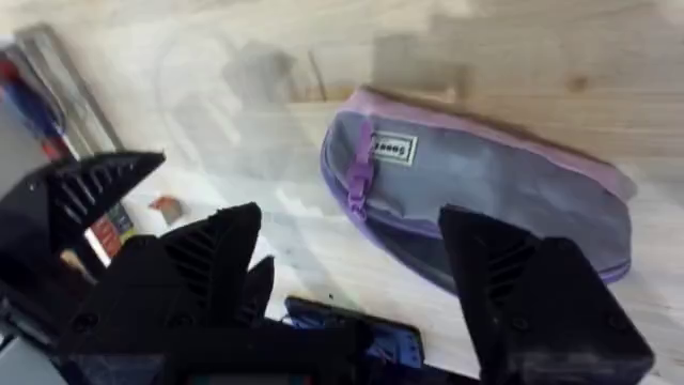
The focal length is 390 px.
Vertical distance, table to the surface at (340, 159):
68 millimetres.
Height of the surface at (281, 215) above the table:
0 millimetres.
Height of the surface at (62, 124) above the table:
31 millimetres.
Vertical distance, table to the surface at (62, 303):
230 millimetres.
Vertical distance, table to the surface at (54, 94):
23 millimetres.
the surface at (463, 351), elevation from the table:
0 millimetres.
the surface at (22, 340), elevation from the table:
253 millimetres.
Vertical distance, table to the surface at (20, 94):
48 millimetres.
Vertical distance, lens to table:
285 millimetres.
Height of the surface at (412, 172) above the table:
67 millimetres.
